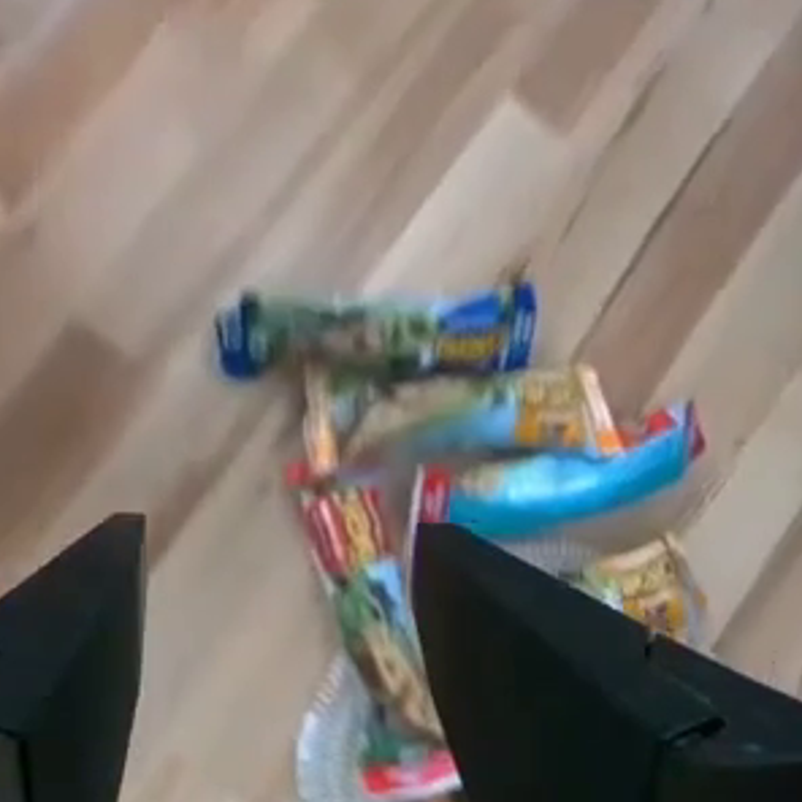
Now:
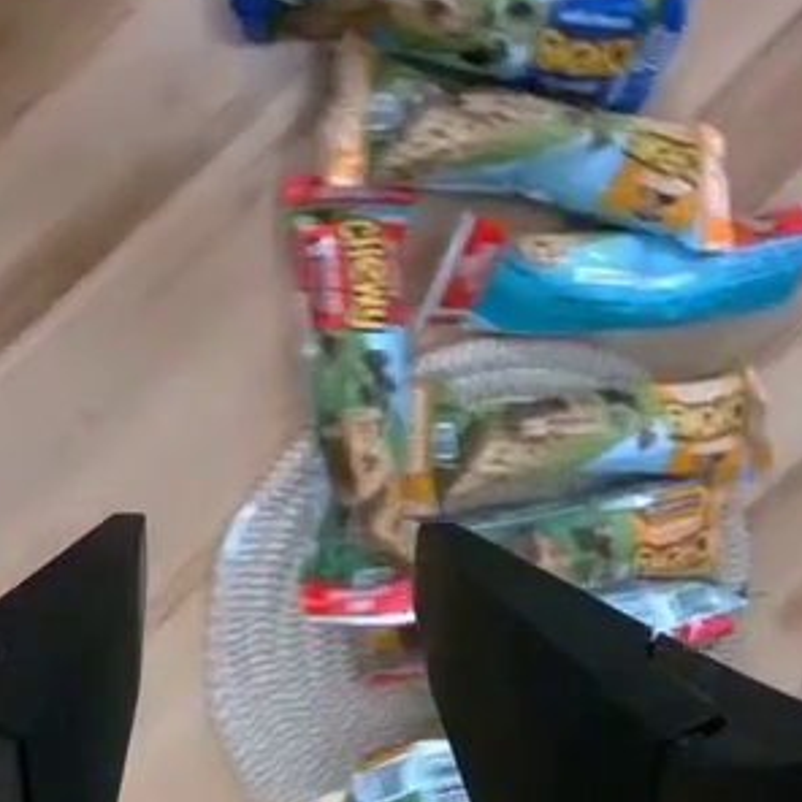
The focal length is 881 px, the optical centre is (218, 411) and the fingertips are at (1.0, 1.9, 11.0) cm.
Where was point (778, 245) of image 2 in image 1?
[657, 440]
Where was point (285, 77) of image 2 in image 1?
[270, 400]
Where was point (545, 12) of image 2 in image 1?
[436, 327]
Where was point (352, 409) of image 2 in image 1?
[368, 626]
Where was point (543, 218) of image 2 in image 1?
[476, 455]
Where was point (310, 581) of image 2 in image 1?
[368, 765]
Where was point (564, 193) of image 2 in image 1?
[486, 436]
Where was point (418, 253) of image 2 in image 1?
[392, 503]
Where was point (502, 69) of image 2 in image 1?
[416, 367]
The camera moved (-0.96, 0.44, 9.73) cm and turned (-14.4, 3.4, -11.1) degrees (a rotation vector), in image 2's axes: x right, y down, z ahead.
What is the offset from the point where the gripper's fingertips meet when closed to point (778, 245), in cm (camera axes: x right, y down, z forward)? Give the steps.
In image 1: (657, 440)
Lens distortion: small
Corrected for the turn = (657, 440) rotated by (14.4, -3.4, 11.1) degrees = (606, 298)
Parallax in x = 606 - 778 = -172 px
Pixels from centre = 606 - 218 = 388 px
Depth = (focal length * move right - pixels from centre * move ahead) / parallax = (881 * (-0.96) - 388 * 9.73) / (-172) = (-845.76 - 3775.24) / (-172) = -4621 / (-172) = 26.9 cm
Right of the camera ~ 17.3 cm
Down from the camera ~ -5.1 cm
From the fingertips = (right, down, depth) - fingertips = (17.3, -5.1, 26.9) - (1.0, 1.9, 11.0) = (16.3, -7.0, 15.9) cm
Between the fingers? no
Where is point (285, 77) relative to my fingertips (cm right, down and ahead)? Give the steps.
In image 1: (270, 400)
Lens distortion: small
Corrected for the turn = (270, 400) rotated by (14.4, -3.4, 11.1) degrees = (242, 180)
Parallax in y = 180 - 77 = 103 px
Pixels from centre = 180 - 411 = -231 px
Depth = (focal length * move down - pixels from centre * move ahead) / parallax = (881 * 0.44 - (-231) * 9.73) / 103 = (387.64 - (-2247.63)) / 103 = 2635.27 / 103 = 25.6 cm
Right of the camera = (x - centre x) * depth / focal length = (285 - 218) * 25.6 / 881 = 1.9 cm
Down from the camera = (y - centre y) * depth / focal length = (77 - 411) * 25.6 / 881 = -9.7 cm
From the fingertips = (right, down, depth) - fingertips = (1.9, -9.7, 25.6) - (1.0, 1.9, 11.0) = (0.9, -11.6, 14.6) cm
Between the fingers? no
